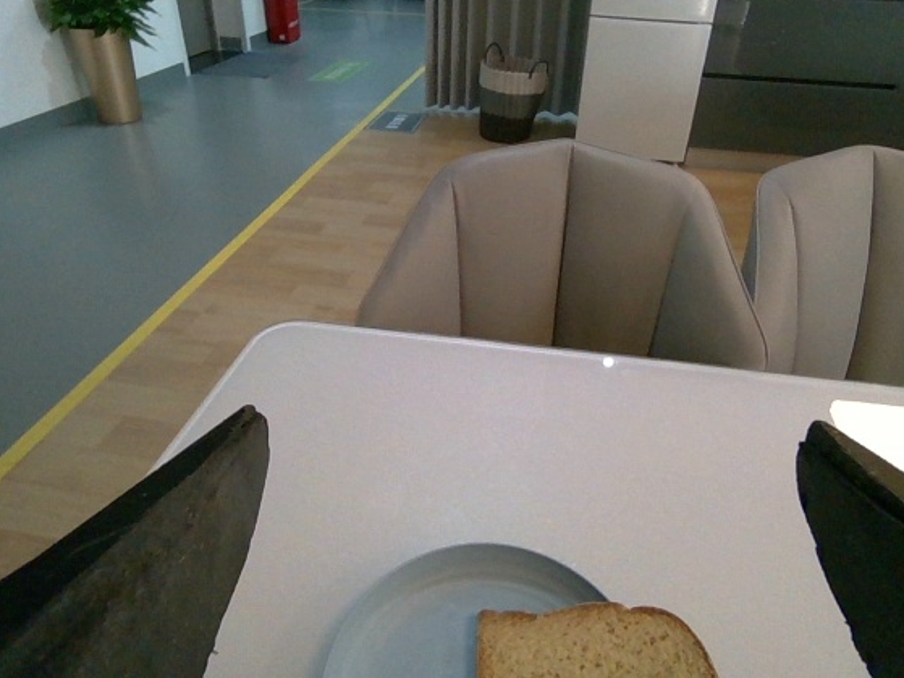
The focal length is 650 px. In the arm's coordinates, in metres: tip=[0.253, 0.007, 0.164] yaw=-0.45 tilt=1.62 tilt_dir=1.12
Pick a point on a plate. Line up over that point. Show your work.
Plate: at (409, 614)
Going straight down, the gripper lands: below the image
Error right in the image ~ -0.041 m
Error up in the image ~ 0.213 m
Image right, in the arm's axes = (cos(yaw), sin(yaw)) = (cos(-0.45), sin(-0.45)) = (0.900, -0.435)
Image up, in the arm's axes = (-sin(yaw), cos(yaw)) = (0.435, 0.900)
Move = error right * image right + error up * image up = -0.041 * (0.900, -0.435) + 0.213 * (0.435, 0.900) = (0.056, 0.210) m
Target = tip + move = (0.253, 0.007) + (0.056, 0.210) = (0.309, 0.217) m
Length of the move = sqrt(0.056**2 + 0.210**2) = 0.217 m
Lined up before moving (within 0.02 m)? 0.217 >= 0.02, so no
